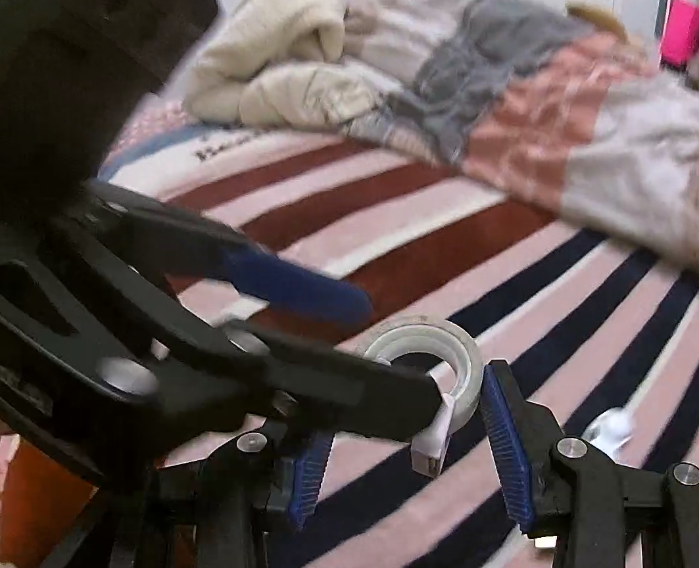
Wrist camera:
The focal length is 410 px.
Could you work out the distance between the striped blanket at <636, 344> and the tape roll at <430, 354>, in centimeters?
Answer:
approximately 30 cm
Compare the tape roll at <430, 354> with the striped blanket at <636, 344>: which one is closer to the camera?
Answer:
the tape roll
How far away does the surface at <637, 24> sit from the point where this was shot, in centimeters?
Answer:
approximately 184 cm
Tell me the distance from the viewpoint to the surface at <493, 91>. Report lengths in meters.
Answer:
approximately 0.51 m
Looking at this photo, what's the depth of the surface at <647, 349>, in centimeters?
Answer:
approximately 30 cm
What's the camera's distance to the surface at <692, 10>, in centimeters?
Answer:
approximately 123 cm
